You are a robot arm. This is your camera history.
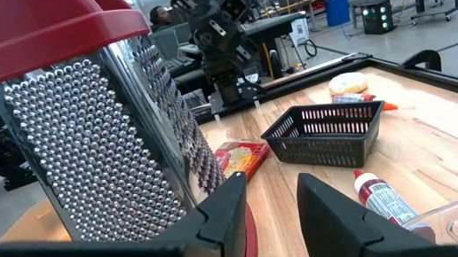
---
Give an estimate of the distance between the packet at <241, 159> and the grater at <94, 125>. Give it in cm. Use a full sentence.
The segment joining the packet at <241, 159> and the grater at <94, 125> has a length of 34 centimeters.

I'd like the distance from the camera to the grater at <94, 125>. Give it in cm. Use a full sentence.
The estimated depth of the grater at <94, 125> from the camera is 15 centimeters.

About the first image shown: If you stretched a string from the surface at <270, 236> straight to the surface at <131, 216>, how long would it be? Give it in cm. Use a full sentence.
Measured in 3D, the distance from the surface at <270, 236> to the surface at <131, 216> is 20 centimeters.

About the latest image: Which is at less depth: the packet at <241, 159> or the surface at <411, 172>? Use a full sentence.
Of the packet at <241, 159> and the surface at <411, 172>, the camera is closer to the surface at <411, 172>.

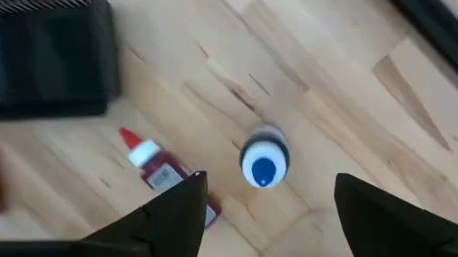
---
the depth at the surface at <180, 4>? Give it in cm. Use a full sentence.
The depth at the surface at <180, 4> is 27 centimeters.

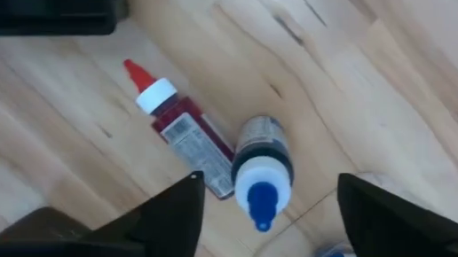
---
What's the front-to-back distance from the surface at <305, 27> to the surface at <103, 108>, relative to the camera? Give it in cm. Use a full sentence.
The distance from the camera to the surface at <103, 108> exceeds that to the surface at <305, 27> by 3 centimeters.

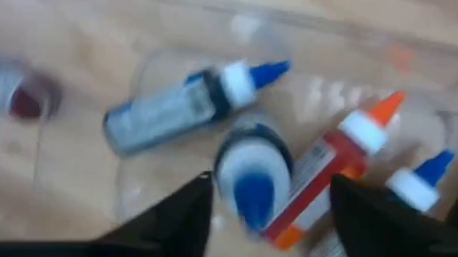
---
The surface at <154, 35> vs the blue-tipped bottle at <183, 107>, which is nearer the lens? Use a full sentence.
Of the surface at <154, 35> and the blue-tipped bottle at <183, 107>, the camera is closer to the blue-tipped bottle at <183, 107>.

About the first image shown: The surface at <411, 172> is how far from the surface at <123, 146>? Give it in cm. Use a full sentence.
The surface at <123, 146> and the surface at <411, 172> sit about 33 centimeters from each other.

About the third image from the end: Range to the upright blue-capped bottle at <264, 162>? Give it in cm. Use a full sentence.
Relative to the camera, the upright blue-capped bottle at <264, 162> sits at a depth of 17 centimeters.

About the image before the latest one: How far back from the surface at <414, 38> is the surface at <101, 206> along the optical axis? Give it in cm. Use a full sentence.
The difference in camera distance, the surface at <101, 206> minus the surface at <414, 38>, is 6 centimeters.

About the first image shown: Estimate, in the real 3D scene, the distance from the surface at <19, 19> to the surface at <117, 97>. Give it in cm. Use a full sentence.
Between the surface at <19, 19> and the surface at <117, 97>, the distance is 5 centimeters.

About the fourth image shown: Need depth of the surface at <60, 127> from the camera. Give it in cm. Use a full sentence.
The distance between the lens and the surface at <60, 127> is 23 centimeters.

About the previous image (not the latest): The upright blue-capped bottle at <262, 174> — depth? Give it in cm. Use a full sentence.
From the lens, the upright blue-capped bottle at <262, 174> is about 14 centimeters away.

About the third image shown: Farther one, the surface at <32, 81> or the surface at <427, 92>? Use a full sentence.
Comparing the surface at <427, 92> and the surface at <32, 81>, the more distant object is the surface at <32, 81>.

